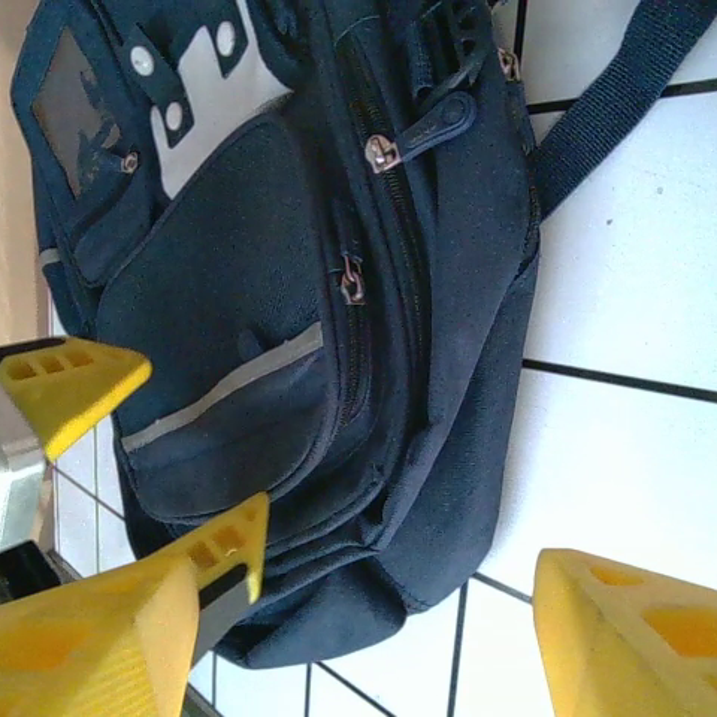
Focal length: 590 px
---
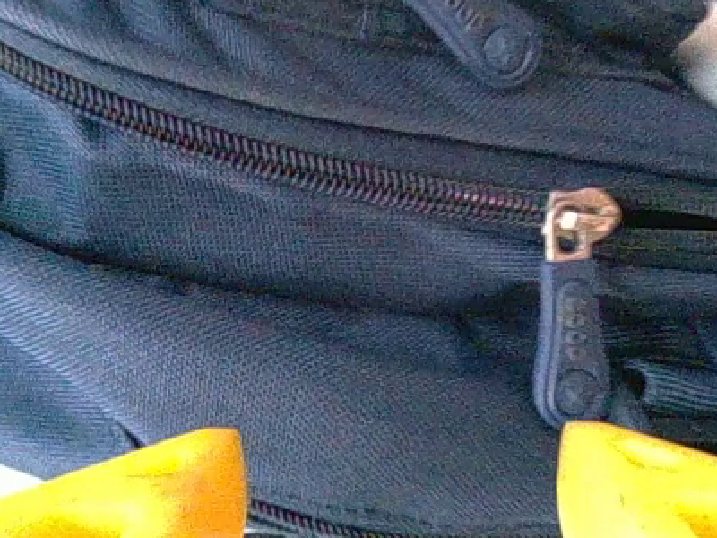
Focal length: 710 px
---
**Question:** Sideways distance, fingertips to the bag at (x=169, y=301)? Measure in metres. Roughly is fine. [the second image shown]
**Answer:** left by 0.04 m

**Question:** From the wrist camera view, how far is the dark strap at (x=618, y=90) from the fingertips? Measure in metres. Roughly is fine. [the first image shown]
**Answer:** 0.19 m

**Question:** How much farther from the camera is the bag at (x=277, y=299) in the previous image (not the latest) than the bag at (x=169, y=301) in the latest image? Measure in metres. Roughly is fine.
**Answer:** 0.12 m

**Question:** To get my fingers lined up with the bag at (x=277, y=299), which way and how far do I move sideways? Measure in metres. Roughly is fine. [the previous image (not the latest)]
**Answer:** left by 0.03 m

